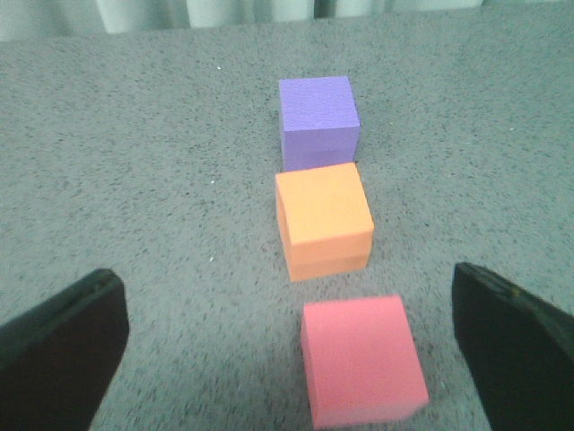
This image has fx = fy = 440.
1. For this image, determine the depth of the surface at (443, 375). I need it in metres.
Roughly 0.297m from the viewpoint.
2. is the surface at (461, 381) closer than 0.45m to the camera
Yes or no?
Yes.
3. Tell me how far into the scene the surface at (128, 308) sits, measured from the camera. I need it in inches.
I'd estimate 12.7in.
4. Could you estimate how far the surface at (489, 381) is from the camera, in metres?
I'd say 0.090m.
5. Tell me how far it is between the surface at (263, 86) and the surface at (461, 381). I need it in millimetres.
I'd say 325mm.
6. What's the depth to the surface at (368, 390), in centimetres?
That's 23.5cm.
